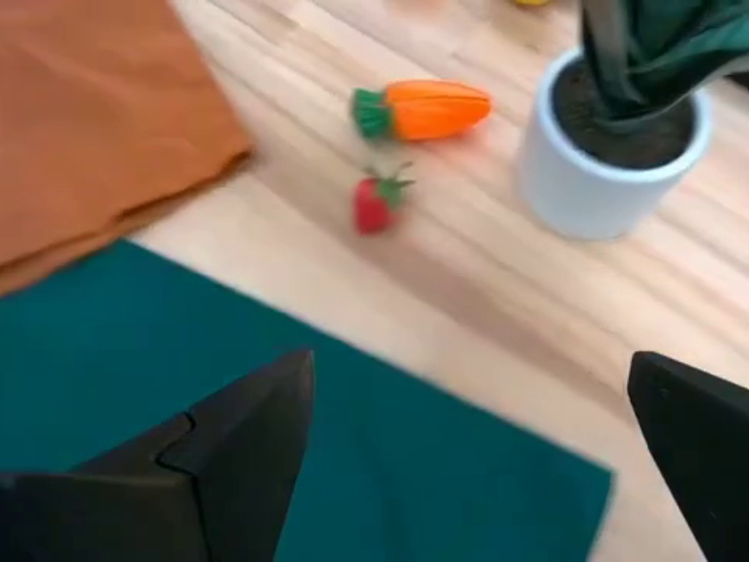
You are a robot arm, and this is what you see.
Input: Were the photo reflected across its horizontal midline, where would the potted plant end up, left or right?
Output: right
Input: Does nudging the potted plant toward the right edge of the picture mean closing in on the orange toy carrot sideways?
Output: no
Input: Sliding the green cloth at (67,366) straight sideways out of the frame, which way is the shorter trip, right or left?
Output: left
